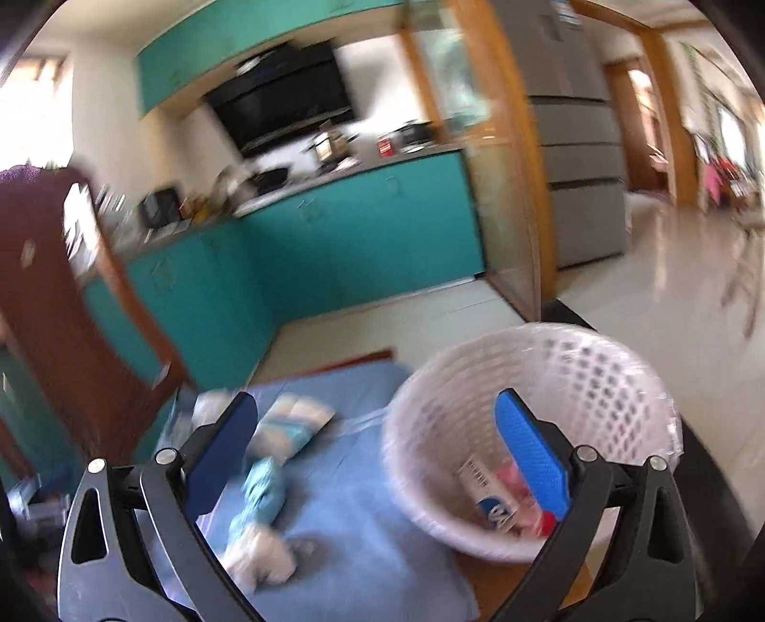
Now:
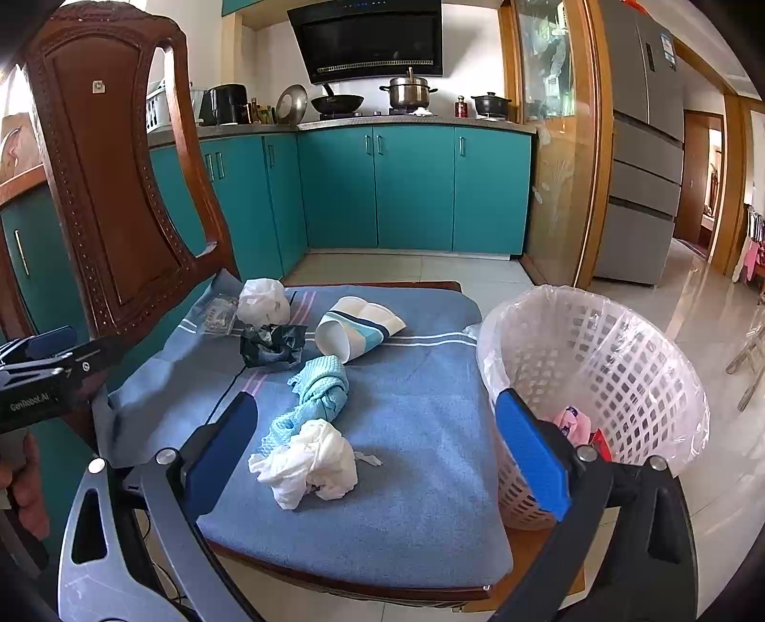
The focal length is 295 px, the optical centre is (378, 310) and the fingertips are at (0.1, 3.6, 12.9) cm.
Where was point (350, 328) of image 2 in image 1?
[278, 434]
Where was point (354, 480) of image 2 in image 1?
[291, 567]
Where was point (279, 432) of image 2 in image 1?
[234, 531]
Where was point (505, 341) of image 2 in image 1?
[433, 405]
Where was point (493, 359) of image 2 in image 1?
[394, 445]
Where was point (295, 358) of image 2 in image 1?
[240, 469]
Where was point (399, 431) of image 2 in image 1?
[328, 520]
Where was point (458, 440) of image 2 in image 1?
[379, 521]
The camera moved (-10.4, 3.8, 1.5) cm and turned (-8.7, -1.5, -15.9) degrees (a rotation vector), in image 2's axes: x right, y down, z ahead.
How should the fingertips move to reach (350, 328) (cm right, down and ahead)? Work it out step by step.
Match in image 1: (278, 434)
Lens distortion: too large to triangulate
Depth ≈ 30.3 cm
Right of the camera = (x - centre x) · depth / focal length = (350 - 378) · 30.3 / 295 = -2.9 cm
Down from the camera = (y - centre y) · depth / focal length = (328 - 310) · 30.3 / 295 = 1.8 cm
Offset = (right, down, depth) - fingertips = (-2.9, 1.8, 30.3) - (0.1, 3.6, 12.9) = (-3.0, -1.8, 17.4) cm
Between the fingers? no
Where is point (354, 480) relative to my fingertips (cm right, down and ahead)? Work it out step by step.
Match in image 1: (291, 567)
Lens distortion: too large to triangulate
Depth ≈ 18.6 cm
Right of the camera ≈ -1.8 cm
Down from the camera ≈ 12.1 cm
Offset = (right, down, depth) - fingertips = (-1.8, 12.1, 18.6) - (0.1, 3.6, 12.9) = (-1.9, 8.5, 5.7) cm
Between the fingers? no
